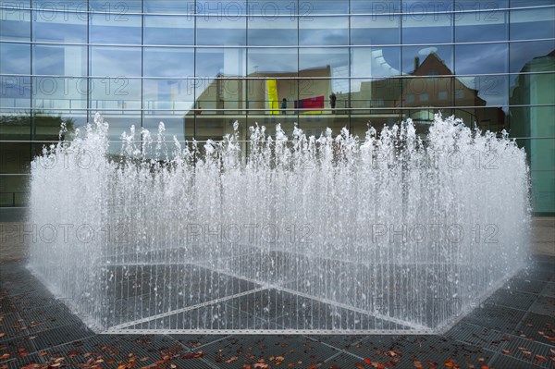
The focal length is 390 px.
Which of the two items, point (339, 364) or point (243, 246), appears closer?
point (339, 364)

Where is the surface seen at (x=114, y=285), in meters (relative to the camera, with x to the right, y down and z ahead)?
(-2.76, 1.71, 6.62)

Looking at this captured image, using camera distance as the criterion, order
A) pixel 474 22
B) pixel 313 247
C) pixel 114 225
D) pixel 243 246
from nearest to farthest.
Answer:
pixel 313 247, pixel 243 246, pixel 114 225, pixel 474 22

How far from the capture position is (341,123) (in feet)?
51.1

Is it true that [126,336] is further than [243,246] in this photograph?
No

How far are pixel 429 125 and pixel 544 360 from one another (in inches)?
488

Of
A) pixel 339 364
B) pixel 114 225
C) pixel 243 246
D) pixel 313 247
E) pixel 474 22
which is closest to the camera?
pixel 339 364

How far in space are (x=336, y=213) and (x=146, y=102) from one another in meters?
10.2

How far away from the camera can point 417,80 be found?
49.9 feet

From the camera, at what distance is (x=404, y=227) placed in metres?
9.59

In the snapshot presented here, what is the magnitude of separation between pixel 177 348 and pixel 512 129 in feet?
47.9

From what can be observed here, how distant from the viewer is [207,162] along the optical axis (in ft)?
49.3

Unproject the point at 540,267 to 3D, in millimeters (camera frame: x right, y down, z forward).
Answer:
(5461, 1728, 8125)

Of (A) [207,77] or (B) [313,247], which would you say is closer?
(B) [313,247]

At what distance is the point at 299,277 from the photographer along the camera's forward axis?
705 cm

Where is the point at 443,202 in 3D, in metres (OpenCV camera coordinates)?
(3.11, 0.35, 7.34)

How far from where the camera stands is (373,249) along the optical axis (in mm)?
8719

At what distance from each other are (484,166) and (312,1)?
10875mm

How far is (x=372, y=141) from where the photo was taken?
48.0ft

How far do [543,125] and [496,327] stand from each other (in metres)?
12.6

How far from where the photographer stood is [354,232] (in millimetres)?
8320

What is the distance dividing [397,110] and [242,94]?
613cm

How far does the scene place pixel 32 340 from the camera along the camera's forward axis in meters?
4.32
